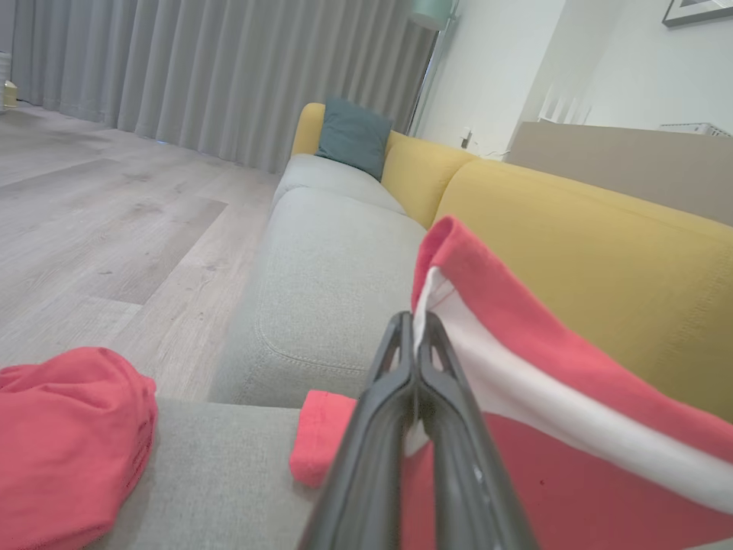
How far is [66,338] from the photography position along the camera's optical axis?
869 mm

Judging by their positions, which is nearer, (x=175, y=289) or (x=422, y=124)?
(x=175, y=289)

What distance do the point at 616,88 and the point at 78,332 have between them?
2.03 m

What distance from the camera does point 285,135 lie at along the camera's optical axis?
3.40 m

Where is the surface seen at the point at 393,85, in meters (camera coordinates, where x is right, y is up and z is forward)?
(0.247, 1.694, 3.376)

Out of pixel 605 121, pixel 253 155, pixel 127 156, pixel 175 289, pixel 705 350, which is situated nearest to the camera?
pixel 705 350

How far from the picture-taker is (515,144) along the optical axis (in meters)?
1.67

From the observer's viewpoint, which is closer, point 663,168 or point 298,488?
point 298,488

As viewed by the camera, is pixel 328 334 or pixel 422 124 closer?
pixel 328 334

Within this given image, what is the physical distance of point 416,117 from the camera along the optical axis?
3.32 meters

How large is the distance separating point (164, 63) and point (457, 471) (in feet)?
12.46

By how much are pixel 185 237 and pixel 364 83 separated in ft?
7.99

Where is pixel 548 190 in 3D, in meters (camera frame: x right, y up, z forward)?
(0.466, 0.218, 0.915)

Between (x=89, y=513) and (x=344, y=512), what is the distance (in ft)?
0.68

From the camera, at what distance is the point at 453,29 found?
2905 millimetres

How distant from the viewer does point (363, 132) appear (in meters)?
2.56

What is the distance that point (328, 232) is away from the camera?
91.4cm

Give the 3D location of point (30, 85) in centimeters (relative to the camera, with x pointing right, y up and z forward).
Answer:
(-251.3, 142.5, 301.8)

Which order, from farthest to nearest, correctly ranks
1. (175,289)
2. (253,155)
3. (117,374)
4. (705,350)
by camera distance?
(253,155), (175,289), (705,350), (117,374)

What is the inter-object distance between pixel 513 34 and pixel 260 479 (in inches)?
91.82

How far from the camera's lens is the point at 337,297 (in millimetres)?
600

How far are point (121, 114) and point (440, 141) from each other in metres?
2.53

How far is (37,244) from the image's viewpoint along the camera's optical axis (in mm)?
1205
